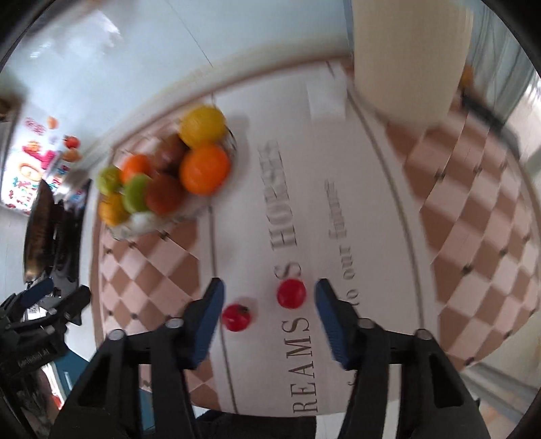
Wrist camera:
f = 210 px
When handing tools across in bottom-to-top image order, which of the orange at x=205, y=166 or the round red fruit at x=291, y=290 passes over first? the round red fruit
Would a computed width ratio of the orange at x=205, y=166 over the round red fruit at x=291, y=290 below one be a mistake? yes
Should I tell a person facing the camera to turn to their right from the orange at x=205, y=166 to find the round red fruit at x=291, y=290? no
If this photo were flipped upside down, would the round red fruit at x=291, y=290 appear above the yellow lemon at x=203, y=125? yes
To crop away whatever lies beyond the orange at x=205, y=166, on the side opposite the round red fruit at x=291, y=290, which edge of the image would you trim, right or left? left
